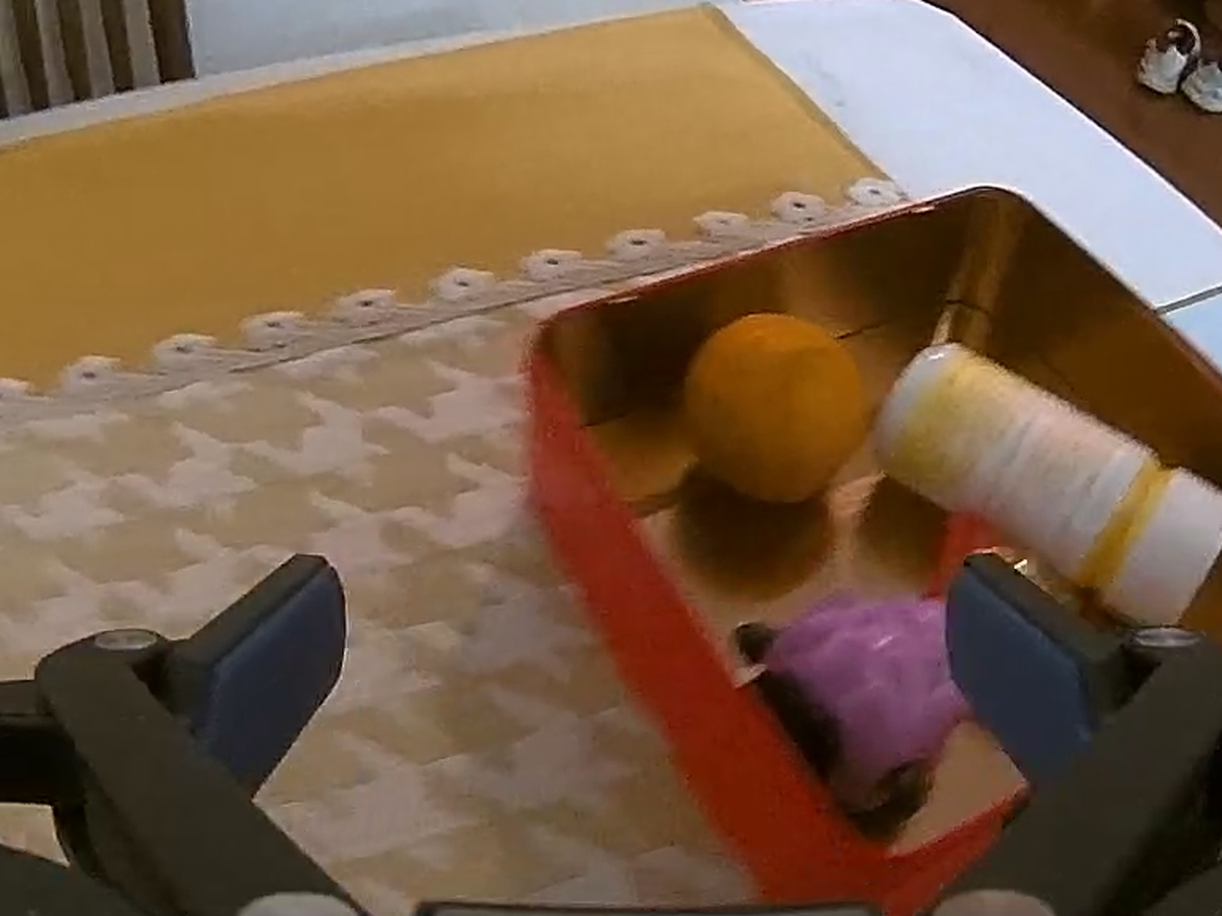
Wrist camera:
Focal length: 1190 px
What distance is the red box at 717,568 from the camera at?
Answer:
342 mm
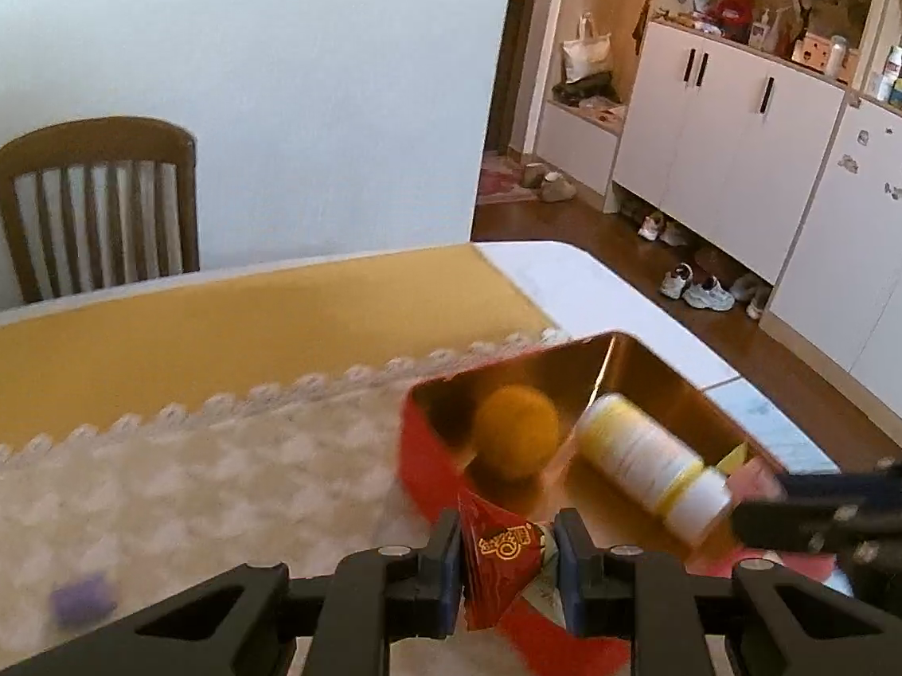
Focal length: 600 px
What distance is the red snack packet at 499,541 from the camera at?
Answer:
130 mm
